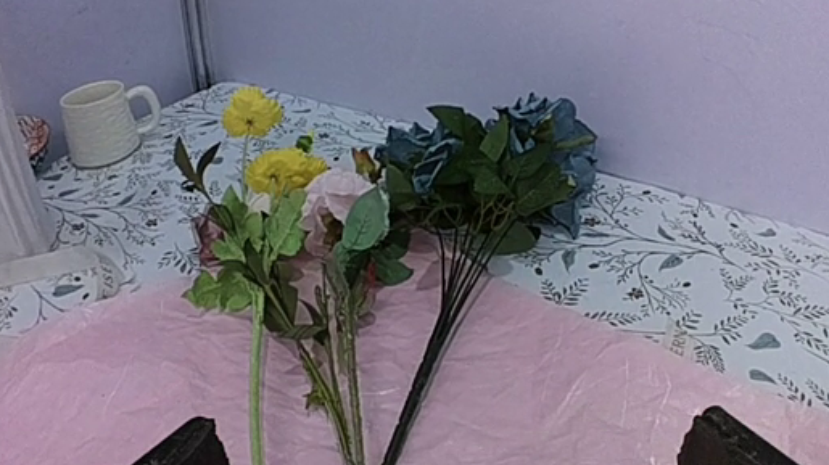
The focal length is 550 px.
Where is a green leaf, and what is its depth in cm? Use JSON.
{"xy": [366, 229], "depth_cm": 41.5}
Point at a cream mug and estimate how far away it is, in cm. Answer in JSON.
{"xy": [103, 132], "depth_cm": 58.6}
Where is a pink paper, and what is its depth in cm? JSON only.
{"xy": [551, 430], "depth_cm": 30.5}
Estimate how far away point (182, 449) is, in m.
0.079
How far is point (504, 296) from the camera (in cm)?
42.2
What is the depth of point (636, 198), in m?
0.559
